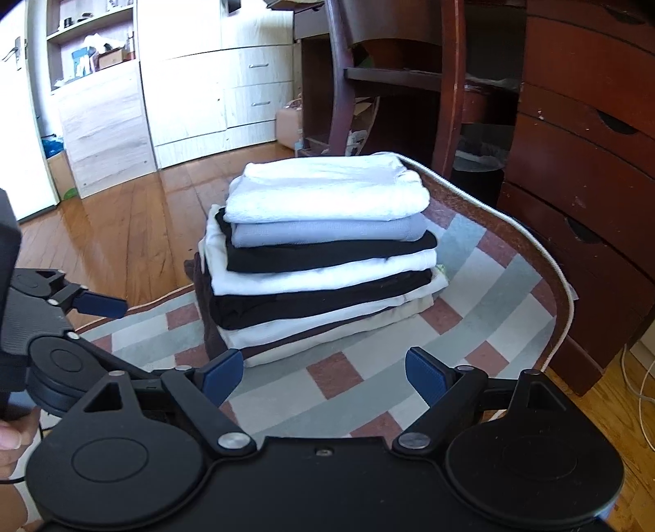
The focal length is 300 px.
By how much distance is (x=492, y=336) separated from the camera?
511 millimetres

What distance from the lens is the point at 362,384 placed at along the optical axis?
1.529 ft

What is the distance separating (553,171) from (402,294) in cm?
33.3

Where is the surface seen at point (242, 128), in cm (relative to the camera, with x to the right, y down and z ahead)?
(-39.2, -82.8, 137.1)

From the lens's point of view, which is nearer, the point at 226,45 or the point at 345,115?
the point at 345,115

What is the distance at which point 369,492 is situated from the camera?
1.79 inches

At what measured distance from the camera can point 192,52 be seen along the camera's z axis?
984 millimetres

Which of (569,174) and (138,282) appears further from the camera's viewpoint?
(138,282)

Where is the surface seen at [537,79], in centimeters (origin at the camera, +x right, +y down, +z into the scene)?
(34.0, -33.0, 29.6)

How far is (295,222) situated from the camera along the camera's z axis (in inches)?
14.17

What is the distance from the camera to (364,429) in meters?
0.408

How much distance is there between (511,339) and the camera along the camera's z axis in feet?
1.618

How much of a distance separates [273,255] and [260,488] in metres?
0.327

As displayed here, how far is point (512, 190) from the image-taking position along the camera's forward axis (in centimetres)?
43.8

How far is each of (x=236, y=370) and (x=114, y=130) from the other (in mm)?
1540

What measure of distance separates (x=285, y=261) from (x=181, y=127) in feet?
4.256

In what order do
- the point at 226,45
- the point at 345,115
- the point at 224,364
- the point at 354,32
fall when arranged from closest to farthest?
the point at 224,364, the point at 354,32, the point at 345,115, the point at 226,45

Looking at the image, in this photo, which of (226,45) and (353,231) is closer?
(353,231)

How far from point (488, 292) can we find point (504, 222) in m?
0.142

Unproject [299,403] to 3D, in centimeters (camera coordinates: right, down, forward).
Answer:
(-2.9, 17.1, 44.4)

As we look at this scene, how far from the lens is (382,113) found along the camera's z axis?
0.809 m

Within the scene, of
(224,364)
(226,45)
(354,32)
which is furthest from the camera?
(226,45)

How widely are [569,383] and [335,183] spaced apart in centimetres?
55.9
